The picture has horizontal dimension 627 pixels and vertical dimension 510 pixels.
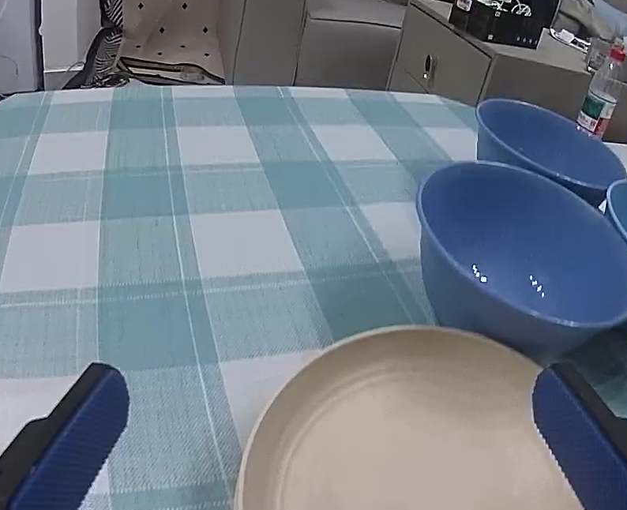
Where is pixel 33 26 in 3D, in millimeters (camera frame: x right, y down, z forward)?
(-917, -720, 1249)

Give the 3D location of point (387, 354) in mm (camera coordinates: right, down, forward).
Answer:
(42, 57, 271)

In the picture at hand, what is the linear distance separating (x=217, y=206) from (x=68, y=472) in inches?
13.15

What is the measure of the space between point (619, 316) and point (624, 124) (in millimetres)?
1024

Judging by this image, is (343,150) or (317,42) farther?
(317,42)

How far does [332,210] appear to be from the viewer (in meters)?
0.424

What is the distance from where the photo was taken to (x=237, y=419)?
10.28 inches

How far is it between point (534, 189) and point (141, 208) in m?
0.320

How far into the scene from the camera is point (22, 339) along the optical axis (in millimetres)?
266

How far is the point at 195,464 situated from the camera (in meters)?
0.235

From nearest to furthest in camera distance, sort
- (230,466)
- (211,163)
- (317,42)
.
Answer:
(230,466), (211,163), (317,42)

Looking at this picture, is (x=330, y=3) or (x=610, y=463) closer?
(x=610, y=463)

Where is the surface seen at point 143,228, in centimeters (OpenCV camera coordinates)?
(-13.4, -2.0, 36.4)

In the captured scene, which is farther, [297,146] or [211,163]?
[297,146]

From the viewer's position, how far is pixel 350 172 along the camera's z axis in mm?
476

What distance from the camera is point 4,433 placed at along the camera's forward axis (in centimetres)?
21.6

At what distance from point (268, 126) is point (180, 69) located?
134.0 centimetres

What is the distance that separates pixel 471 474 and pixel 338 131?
0.402 m

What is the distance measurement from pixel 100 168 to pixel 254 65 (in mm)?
1052

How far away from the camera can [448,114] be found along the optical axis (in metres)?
0.634

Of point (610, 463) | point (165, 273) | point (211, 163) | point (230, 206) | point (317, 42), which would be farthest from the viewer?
point (317, 42)

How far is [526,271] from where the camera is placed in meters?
0.361

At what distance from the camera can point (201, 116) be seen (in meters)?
0.516
